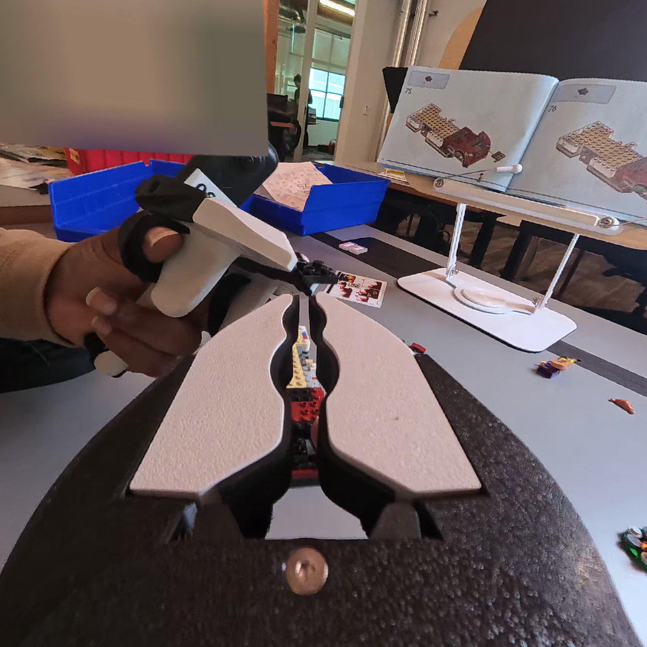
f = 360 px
Range to pixel (414,593)? Tell me briefly.
Answer:
48mm from the camera.
Depth to pixel (417,211), please. Tell me briefly.
Answer:
Estimated at 1995mm.
nearer the camera? pixel (421,288) or pixel (556,391)
Answer in a sentence.
Answer:
Pixel (556,391) sits closer.
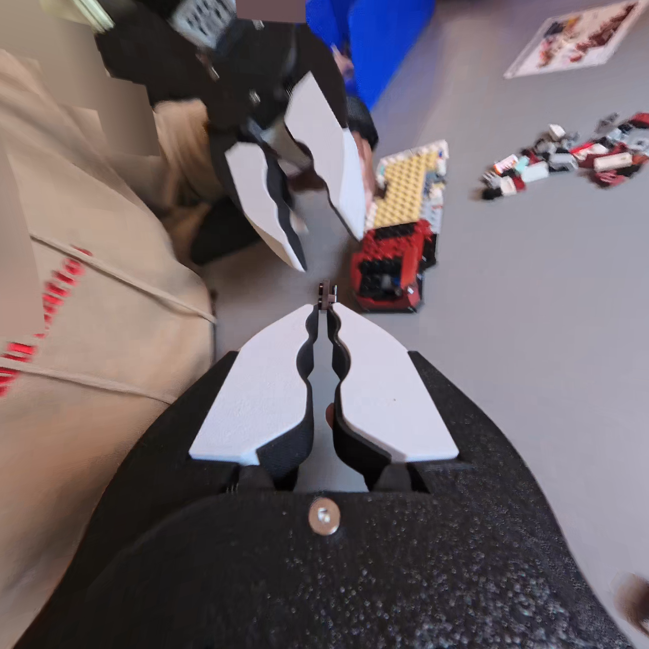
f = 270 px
Range to pixel (581,401)? Tell me briefly.
Answer:
141mm from the camera.
Depth to pixel (474,234), please. Tell me briefly.
Answer:
Estimated at 218mm.
nearer the camera? pixel (416,18) or pixel (510,106)
Answer in a sentence.
Answer:
Pixel (510,106) sits closer.
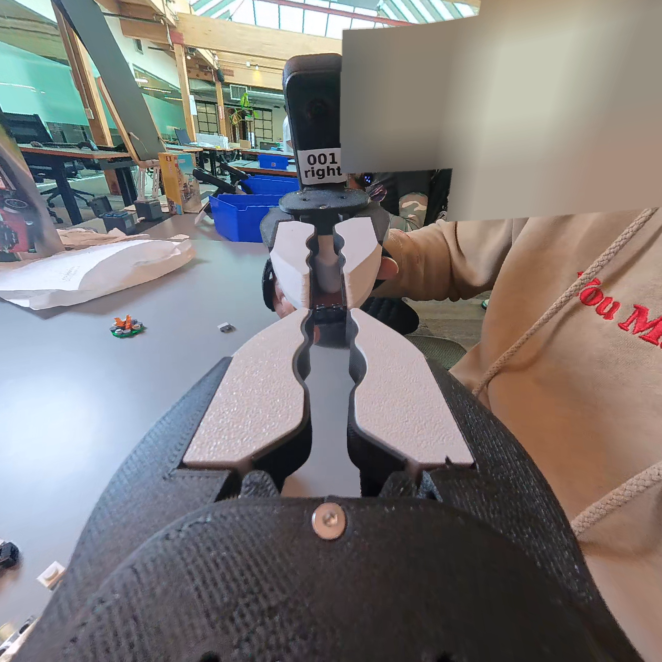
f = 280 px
Range to pixel (19,124)? Tell me briefly.
Answer:
3082mm from the camera.
Depth to pixel (154,9), please. Tell me briefly.
Answer:
Estimated at 4868mm.
nearer the camera? pixel (463,417) or pixel (579,244)
Answer in a sentence.
Answer:
Pixel (463,417) sits closer.
